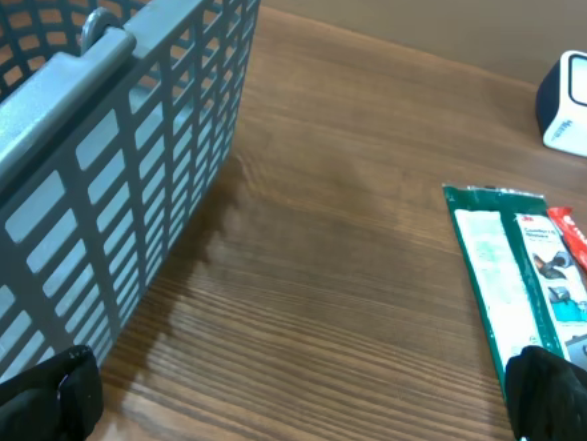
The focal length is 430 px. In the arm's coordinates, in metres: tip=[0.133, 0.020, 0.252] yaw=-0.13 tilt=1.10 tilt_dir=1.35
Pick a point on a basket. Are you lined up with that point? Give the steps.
Basket: at (64, 76)
Spot straight below the gripper: below the image
Error right in the image ~ -0.079 m
Error up in the image ~ 0.087 m
Image right, in the arm's axes = (cos(yaw), sin(yaw)) = (cos(-0.13), sin(-0.13)) = (0.992, -0.130)
Image up, in the arm's axes = (-sin(yaw), cos(yaw)) = (0.130, 0.992)
Move = error right * image right + error up * image up = -0.079 * (0.992, -0.130) + 0.087 * (0.130, 0.992) = (-0.067, 0.097) m
Target = tip + move = (0.133, 0.020) + (-0.067, 0.097) = (0.066, 0.117) m
Distance to move = sqrt((-0.067)**2 + 0.097**2) = 0.118 m
Lined up (within 0.02 m)? 0.118 >= 0.02, so no
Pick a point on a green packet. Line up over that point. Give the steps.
Green packet: at (535, 305)
Spot straight below the gripper: below the image
Error right in the image ~ 0.275 m
Error up in the image ~ 0.156 m
Image right, in the arm's axes = (cos(yaw), sin(yaw)) = (cos(-0.13), sin(-0.13)) = (0.992, -0.130)
Image up, in the arm's axes = (-sin(yaw), cos(yaw)) = (0.130, 0.992)
Move = error right * image right + error up * image up = 0.275 * (0.992, -0.130) + 0.156 * (0.130, 0.992) = (0.293, 0.119) m
Target = tip + move = (0.133, 0.020) + (0.293, 0.119) = (0.426, 0.139) m
Distance to move = sqrt(0.293**2 + 0.119**2) = 0.316 m
Lined up before the move (within 0.02 m)? 0.316 >= 0.02, so no
